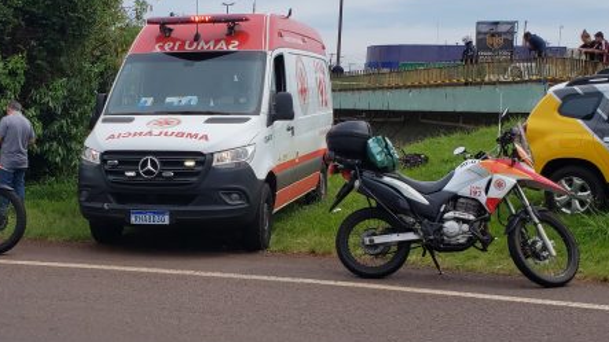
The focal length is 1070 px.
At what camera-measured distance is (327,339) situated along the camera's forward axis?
692 centimetres

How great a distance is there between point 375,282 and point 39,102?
9.24 m

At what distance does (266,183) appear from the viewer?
11.4 metres

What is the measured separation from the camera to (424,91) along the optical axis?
3916cm

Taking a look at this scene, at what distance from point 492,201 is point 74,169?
10147 millimetres

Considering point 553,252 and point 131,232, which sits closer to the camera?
point 553,252

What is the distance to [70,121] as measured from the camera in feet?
56.9

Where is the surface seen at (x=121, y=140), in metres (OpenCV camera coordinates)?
(-1.86, -0.31, 10.85)

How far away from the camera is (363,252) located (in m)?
9.48

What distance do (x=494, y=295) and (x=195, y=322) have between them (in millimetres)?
2508

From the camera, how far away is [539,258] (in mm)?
9089

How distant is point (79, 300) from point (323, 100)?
789 cm

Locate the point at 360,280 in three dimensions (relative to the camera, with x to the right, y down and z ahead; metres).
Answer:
(0.48, 0.95, 9.28)

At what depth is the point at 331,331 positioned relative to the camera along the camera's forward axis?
7167mm

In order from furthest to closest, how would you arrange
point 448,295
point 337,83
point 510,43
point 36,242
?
point 510,43, point 337,83, point 36,242, point 448,295

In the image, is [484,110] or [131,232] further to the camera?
[484,110]

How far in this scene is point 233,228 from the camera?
36.1ft

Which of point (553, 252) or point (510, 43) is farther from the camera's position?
point (510, 43)

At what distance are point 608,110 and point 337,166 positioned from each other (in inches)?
162

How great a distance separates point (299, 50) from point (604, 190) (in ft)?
13.4

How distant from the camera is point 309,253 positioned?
11.2 meters

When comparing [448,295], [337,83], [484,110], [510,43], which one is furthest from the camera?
[510,43]

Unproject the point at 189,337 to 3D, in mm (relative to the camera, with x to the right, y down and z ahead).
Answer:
(-751, 1085, 6912)
